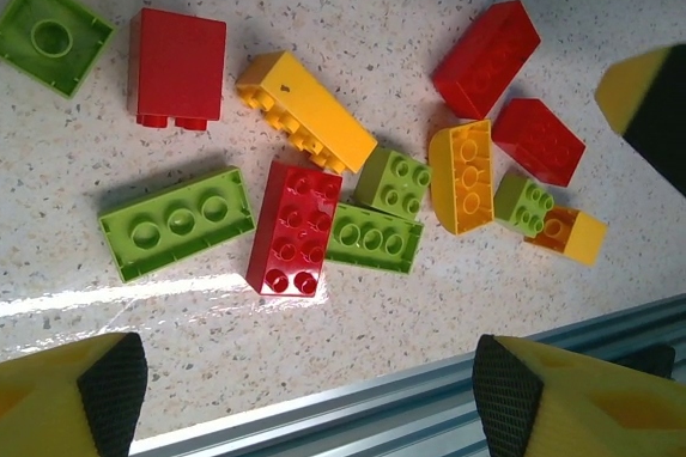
To come at the red lego located at <477, 71> from its side facing the gripper, should you approach it from its right or left, in the camera's view?
Answer: left
When the green brick located at <46, 32> and the red lego located at <477, 71> are slid together sideways, which edge of the red lego located at <477, 71> makes contact, right or left?
Answer: left
In a horizontally mirrored copy of this shot, the green brick located at <46, 32> sits on which side of the yellow lego located at <274, 85>, right or left?
Answer: right
Suppose a depth sensor's output is colored so far things are bright and near things are dark. Which of the red lego located at <477, 71> or the green brick located at <46, 32> shows up darker?
Answer: the green brick
Adding atmospheric haze in post, where far objects fade toward gray, which of the red lego located at <477, 71> or the green brick located at <46, 32> would keep more of its original color?
Answer: the green brick
